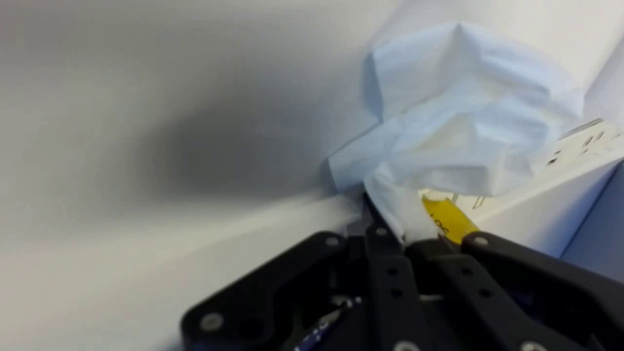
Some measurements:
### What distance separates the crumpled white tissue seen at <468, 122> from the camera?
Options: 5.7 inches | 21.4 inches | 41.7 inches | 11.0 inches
5.7 inches

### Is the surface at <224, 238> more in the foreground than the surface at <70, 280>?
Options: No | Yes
No

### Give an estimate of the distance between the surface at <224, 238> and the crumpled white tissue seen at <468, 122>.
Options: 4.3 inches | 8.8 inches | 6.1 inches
4.3 inches

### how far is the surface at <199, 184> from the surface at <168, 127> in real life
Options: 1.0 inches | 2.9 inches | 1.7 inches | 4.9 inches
1.0 inches

